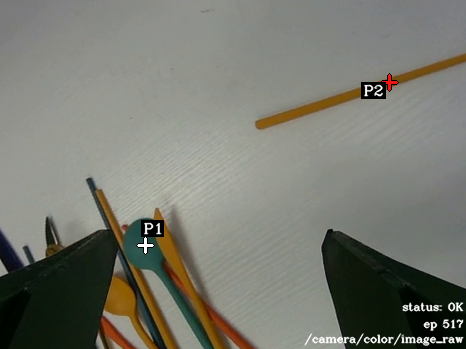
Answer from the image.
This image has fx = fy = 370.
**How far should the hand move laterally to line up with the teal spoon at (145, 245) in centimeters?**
left 6.2 centimetres

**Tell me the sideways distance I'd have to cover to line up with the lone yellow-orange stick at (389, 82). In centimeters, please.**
right 11.8 centimetres

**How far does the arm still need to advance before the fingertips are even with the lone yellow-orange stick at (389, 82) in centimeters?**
13.9 centimetres

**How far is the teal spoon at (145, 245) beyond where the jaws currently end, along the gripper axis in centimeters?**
8.8 centimetres

